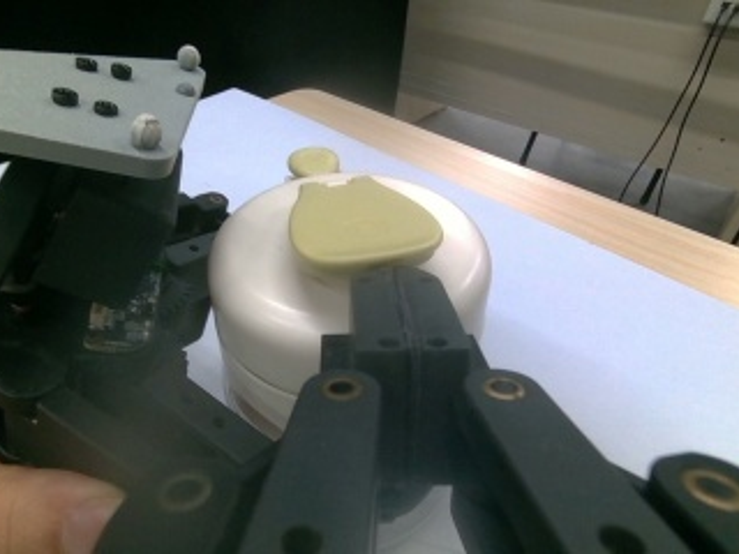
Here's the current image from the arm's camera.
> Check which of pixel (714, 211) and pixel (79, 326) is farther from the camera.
pixel (714, 211)
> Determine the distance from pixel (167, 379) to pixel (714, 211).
72.6 in
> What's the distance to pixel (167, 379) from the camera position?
4.7 in
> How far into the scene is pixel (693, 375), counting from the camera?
9.9 in
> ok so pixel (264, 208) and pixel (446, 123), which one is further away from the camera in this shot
pixel (446, 123)
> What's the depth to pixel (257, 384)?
4.2 in
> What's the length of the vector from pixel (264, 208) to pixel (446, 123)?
80.4 in
